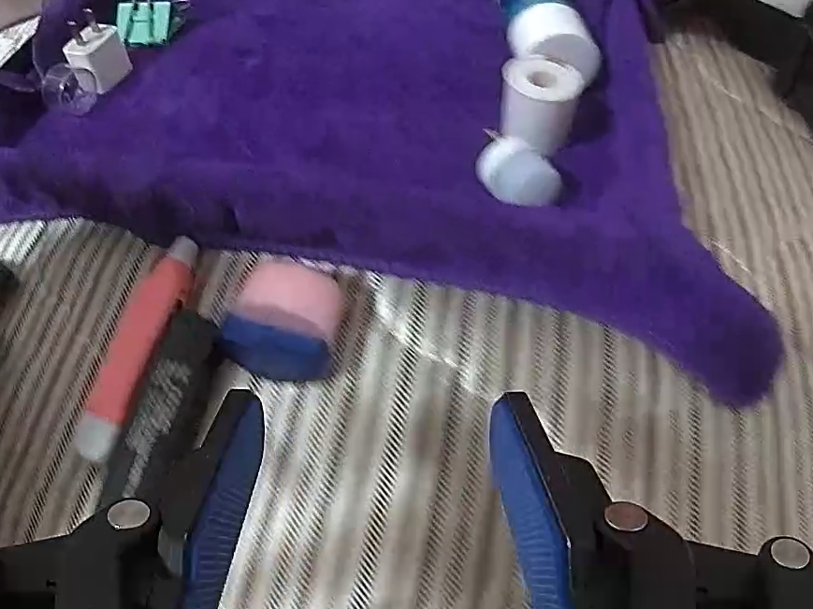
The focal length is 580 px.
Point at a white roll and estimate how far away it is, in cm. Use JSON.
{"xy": [539, 101], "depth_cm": 20.3}
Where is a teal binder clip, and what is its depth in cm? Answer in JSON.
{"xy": [143, 21], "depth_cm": 29.8}
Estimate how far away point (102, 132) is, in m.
0.259
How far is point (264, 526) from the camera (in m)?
0.153
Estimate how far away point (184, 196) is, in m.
0.191
